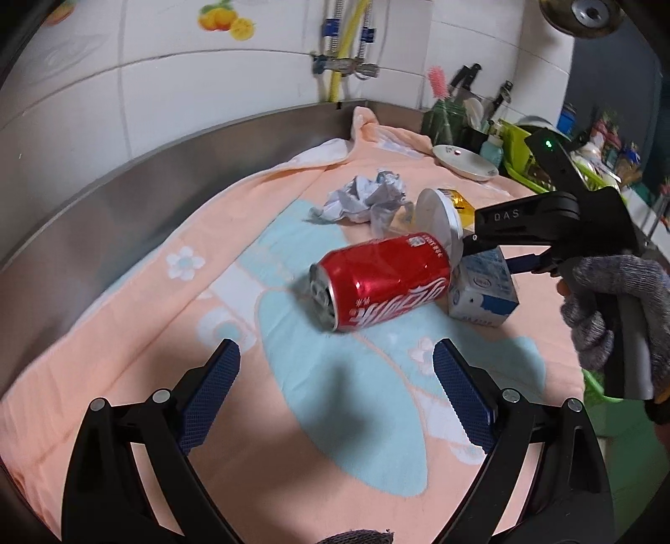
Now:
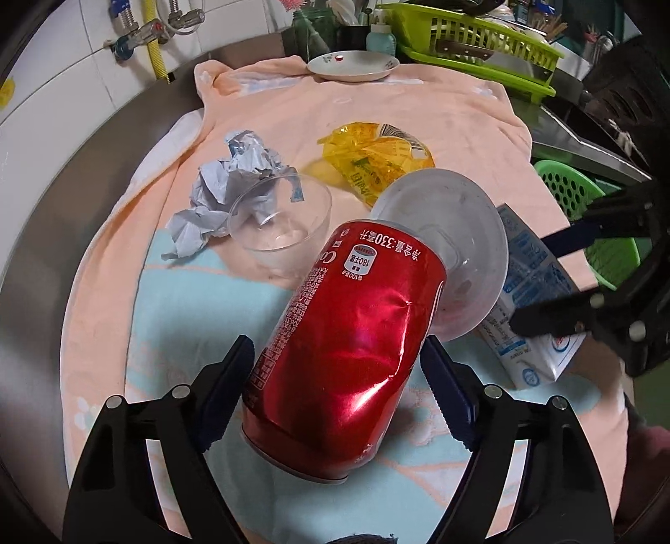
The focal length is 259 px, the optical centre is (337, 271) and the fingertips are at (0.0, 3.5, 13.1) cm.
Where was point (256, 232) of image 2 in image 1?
[370, 230]
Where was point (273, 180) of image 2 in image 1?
[399, 204]
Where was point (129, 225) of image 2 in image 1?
[282, 183]
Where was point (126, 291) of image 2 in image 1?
[265, 214]
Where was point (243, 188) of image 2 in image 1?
[382, 199]
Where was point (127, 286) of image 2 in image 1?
[268, 213]
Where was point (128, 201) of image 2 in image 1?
[289, 168]
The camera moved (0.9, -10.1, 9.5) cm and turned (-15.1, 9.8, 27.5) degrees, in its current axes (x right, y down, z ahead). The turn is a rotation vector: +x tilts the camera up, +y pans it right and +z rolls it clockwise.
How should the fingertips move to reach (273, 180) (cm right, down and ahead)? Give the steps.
In image 1: (399, 204)
Lens distortion: small
Corrected for the turn = (399, 204) rotated by (15.1, -9.8, -27.5) degrees = (301, 115)
Disparity in y = 115 - 180 = -65 px
Pixels from centre = 115 - 271 = -156 px
Depth = (focal length × move down - pixels from centre × move ahead) / disparity = (259 × (-10.1) - (-156) × 9.5) / (-65) = (-2615.9 - (-1482)) / (-65) = -1133.9 / (-65) = 17.4 cm
Right of the camera ≈ -4.6 cm
Down from the camera ≈ -6.6 cm
Offset = (right, down, depth) - fingertips = (-4.6, -6.6, 17.4) - (0.0, 3.5, 13.1) = (-4.6, -10.1, 4.3) cm
If I closed now, would that point be between the fingertips? no
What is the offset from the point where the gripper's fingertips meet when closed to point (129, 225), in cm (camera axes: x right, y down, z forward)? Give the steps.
In image 1: (282, 183)
Lens distortion: too large to triangulate
Depth ≈ 20.0 cm
Right of the camera ≈ -21.4 cm
Down from the camera ≈ -4.7 cm
Offset = (right, down, depth) - fingertips = (-21.4, -4.7, 20.0) - (0.0, 3.5, 13.1) = (-21.4, -8.2, 6.9) cm
If I closed now, would that point be between the fingertips? no
